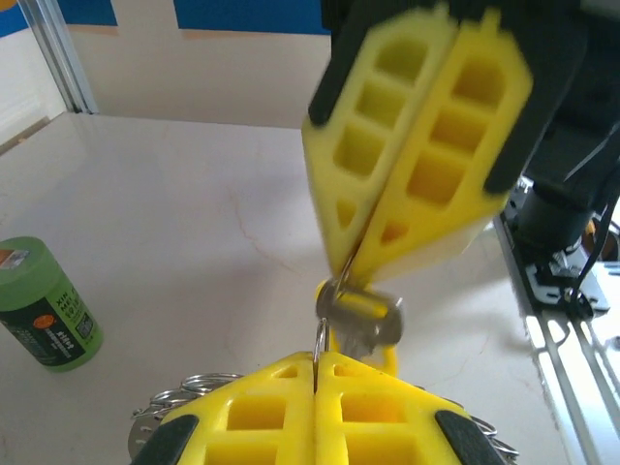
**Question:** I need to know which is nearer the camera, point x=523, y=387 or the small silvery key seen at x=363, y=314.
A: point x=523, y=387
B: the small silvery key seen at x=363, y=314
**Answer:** B

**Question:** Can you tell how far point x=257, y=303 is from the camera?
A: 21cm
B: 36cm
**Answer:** B

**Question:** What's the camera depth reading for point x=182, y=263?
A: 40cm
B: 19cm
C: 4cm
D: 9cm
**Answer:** A

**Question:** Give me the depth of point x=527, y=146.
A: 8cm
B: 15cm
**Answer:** A

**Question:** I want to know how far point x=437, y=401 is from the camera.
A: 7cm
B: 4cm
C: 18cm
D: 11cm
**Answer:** A

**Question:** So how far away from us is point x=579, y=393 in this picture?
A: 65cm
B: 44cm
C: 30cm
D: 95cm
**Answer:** C

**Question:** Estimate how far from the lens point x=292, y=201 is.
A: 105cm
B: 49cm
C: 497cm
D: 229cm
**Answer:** B

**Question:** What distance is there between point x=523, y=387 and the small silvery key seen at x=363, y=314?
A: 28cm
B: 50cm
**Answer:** A

